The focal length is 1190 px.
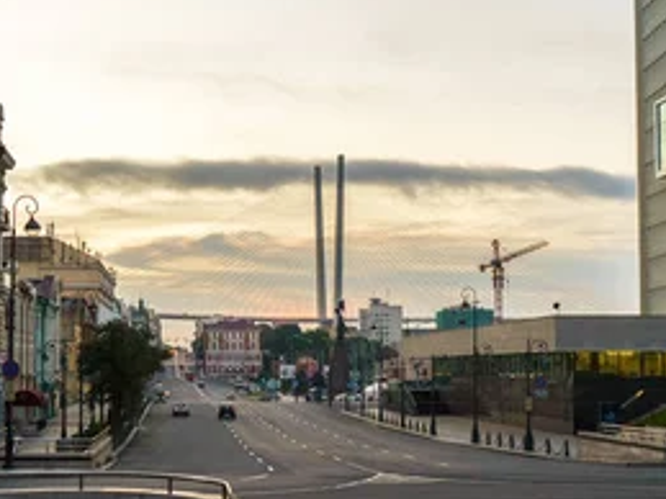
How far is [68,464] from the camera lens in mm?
39349

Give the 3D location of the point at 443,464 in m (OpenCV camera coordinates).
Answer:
(4.24, 8.31, 46.27)

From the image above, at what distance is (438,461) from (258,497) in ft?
57.4

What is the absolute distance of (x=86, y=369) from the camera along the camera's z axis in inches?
2264

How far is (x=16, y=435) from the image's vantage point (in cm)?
6089

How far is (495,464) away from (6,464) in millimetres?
19453

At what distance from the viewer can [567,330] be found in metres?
68.6

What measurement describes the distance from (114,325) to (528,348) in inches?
1076

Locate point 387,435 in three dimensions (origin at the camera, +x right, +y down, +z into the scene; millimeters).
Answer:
(3119, 10904, 69738)

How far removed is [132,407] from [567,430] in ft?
80.4

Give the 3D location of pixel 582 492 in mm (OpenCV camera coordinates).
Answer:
(6949, 6818, 33820)

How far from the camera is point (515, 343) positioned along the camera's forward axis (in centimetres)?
7648

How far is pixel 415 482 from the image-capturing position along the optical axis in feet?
122

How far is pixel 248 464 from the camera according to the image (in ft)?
151

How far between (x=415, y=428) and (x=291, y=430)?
766 centimetres

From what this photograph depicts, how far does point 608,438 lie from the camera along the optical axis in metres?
54.1

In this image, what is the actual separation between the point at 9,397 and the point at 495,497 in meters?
15.7

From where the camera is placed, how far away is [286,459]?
49349 millimetres
